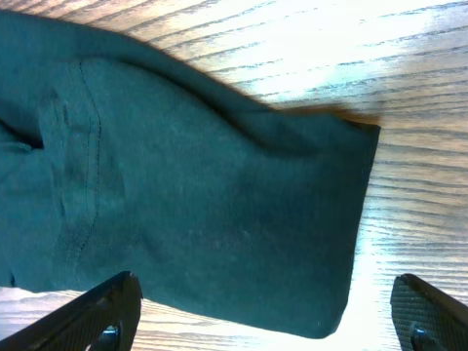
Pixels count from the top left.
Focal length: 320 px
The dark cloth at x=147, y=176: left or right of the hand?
The dark cloth at x=147, y=176? left.

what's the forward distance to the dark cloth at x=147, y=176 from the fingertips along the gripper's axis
Around 10.4 cm forward.

